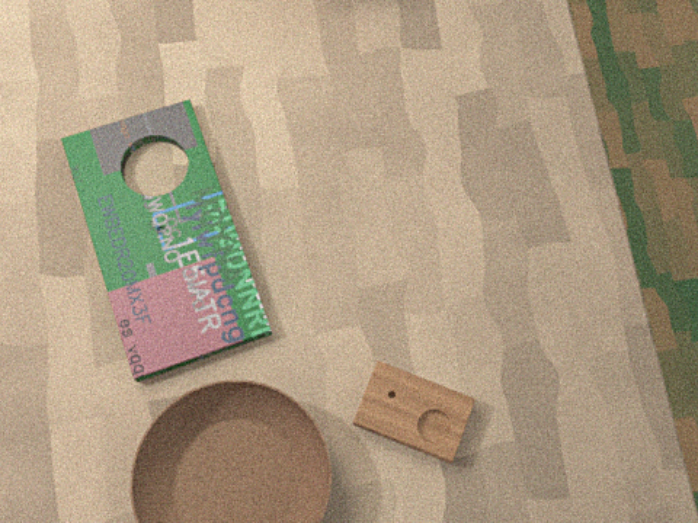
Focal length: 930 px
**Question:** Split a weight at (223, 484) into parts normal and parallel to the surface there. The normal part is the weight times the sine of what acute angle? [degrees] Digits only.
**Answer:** 90

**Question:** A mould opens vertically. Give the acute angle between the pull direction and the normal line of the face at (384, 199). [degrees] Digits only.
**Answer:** 0

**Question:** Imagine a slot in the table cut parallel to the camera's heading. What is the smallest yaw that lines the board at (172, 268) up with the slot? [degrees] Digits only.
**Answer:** 20

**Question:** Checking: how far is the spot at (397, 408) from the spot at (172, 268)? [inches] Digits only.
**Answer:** 6.4

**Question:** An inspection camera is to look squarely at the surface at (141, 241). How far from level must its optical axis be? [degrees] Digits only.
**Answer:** 90

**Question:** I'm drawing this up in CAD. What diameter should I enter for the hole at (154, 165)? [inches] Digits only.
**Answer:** 1.7

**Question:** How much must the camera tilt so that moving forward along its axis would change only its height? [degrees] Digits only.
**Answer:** 18

